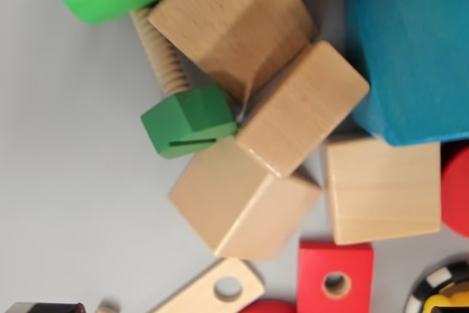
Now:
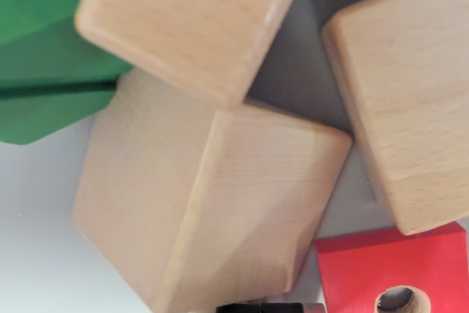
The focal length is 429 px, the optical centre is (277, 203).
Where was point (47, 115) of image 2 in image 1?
[184, 154]
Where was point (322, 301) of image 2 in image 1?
[293, 274]
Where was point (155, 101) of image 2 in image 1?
[236, 158]
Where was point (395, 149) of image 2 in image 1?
[343, 204]
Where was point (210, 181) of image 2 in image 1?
[256, 202]
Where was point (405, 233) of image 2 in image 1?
[341, 244]
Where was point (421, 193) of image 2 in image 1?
[351, 227]
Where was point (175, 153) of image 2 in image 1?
[242, 186]
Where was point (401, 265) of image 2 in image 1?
[338, 261]
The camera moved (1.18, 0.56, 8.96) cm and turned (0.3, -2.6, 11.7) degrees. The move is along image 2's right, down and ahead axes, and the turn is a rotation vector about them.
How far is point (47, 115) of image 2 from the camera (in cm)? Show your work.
Same point in image 1: (184, 154)
Lens distortion: small
Without the rotation = (184, 154) rotated by (-0.3, 2.6, -11.7) degrees = (196, 174)
Parallax in x = 196 - 47 = 149 px
Pixels from centre = 196 - 277 = -81 px
Depth = (focal length * move right - pixels from centre * move ahead) / parallax = (429 * 1.18 - (-81) * 8.96) / 149 = (506.22 - (-725.76)) / 149 = 1231.98 / 149 = 8.3 cm
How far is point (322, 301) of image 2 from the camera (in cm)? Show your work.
Same point in image 1: (293, 274)
Lens distortion: small
Without the rotation = (293, 274) rotated by (-0.3, 2.6, -11.7) degrees = (327, 270)
Parallax in y = 270 - 301 = -31 px
Pixels from centre = 270 - 203 = 67 px
Depth = (focal length * move down - pixels from centre * move ahead) / parallax = (429 * 0.56 - 67 * 8.96) / (-31) = (240.24 - 600.32) / (-31) = -360.08 / (-31) = 11.6 cm
